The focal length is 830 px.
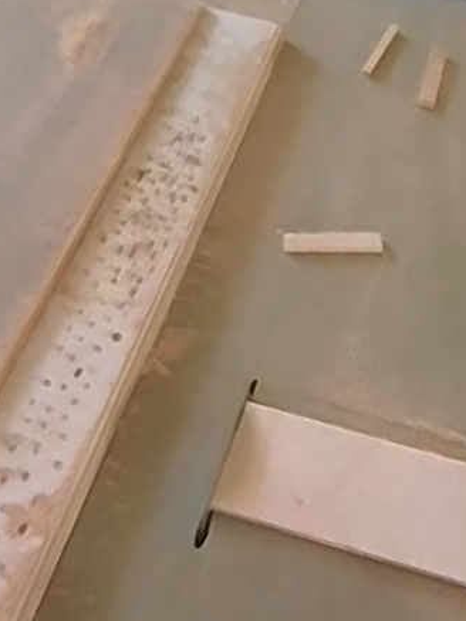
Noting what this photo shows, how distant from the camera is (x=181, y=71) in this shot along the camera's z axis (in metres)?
0.935

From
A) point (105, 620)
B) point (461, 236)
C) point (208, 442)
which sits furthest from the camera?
point (461, 236)

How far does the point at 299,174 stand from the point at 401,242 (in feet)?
0.437

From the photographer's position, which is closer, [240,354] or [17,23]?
[240,354]

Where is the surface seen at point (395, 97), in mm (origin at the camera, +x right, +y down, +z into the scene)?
(189, -247, 943)

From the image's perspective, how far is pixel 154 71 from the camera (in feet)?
3.080

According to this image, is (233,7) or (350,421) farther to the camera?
(233,7)

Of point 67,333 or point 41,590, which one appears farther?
point 67,333

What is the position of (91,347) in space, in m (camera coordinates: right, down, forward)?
(-0.126, 0.033, 0.748)

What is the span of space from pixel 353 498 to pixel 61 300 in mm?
318

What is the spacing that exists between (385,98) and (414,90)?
4.1cm

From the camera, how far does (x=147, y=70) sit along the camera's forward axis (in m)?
0.940

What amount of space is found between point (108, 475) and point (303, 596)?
0.184m

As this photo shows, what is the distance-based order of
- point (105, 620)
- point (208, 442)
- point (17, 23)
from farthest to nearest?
point (17, 23) → point (208, 442) → point (105, 620)

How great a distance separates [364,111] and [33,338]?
0.446 metres

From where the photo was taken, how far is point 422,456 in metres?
0.706

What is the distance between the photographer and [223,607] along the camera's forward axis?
647mm

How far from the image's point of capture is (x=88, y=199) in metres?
0.838

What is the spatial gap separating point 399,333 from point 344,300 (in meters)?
0.062

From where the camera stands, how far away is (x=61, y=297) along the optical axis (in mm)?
774

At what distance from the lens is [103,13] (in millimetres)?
994

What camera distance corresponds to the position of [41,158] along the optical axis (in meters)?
0.884

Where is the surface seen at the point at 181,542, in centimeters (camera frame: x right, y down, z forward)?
(-4.1, 18.4, 66.5)
